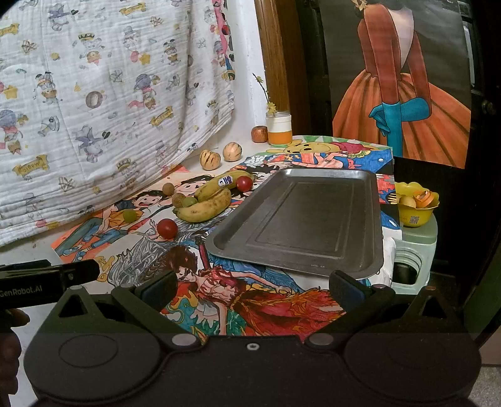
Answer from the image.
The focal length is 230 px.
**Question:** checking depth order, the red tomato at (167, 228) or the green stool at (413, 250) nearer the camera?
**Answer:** The red tomato is closest.

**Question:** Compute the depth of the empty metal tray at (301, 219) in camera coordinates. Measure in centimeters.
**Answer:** The depth is 32.7 centimeters.

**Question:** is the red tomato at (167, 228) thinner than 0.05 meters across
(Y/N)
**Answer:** Y.

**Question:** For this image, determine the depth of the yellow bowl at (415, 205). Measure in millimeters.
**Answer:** Close to 636 millimeters.

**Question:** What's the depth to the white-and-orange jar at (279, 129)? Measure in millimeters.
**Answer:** 690 millimeters from the camera.

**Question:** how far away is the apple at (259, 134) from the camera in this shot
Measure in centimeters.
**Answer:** About 76.0 centimeters.

